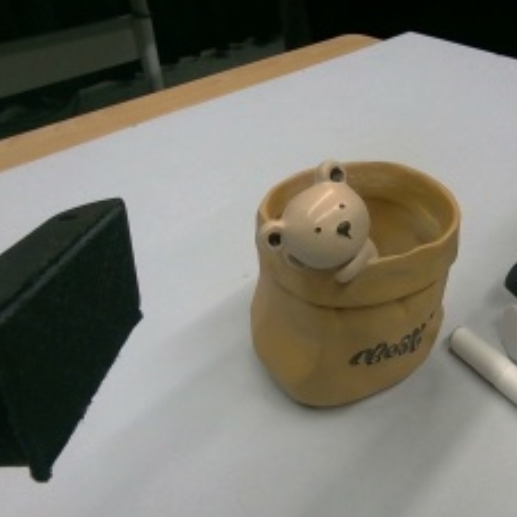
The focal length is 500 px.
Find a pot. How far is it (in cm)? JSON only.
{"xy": [356, 297], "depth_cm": 17.1}
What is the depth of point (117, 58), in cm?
173.9
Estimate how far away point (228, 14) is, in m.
2.404
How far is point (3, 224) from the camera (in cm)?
31.0
